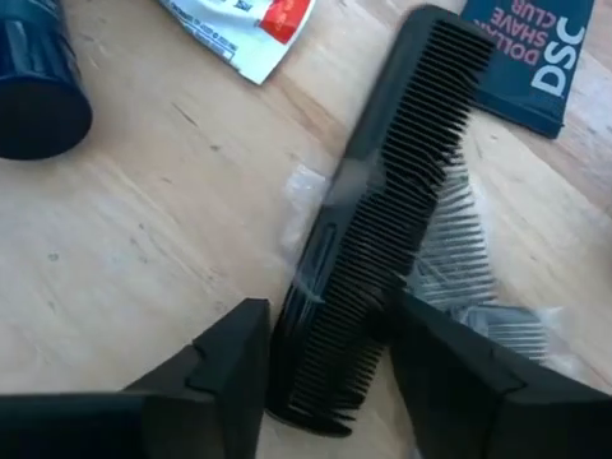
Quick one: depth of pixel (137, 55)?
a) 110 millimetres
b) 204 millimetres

a

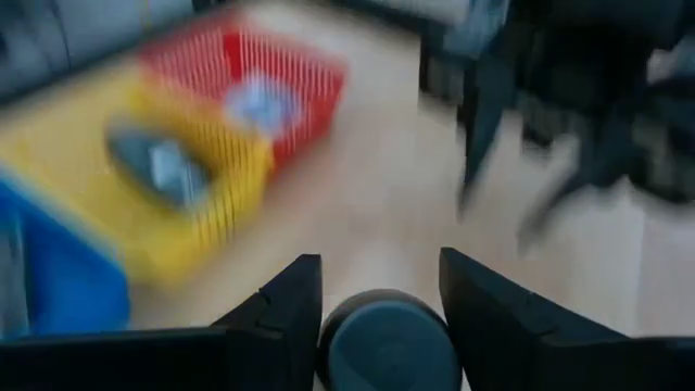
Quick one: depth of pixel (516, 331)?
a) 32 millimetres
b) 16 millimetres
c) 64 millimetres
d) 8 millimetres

c

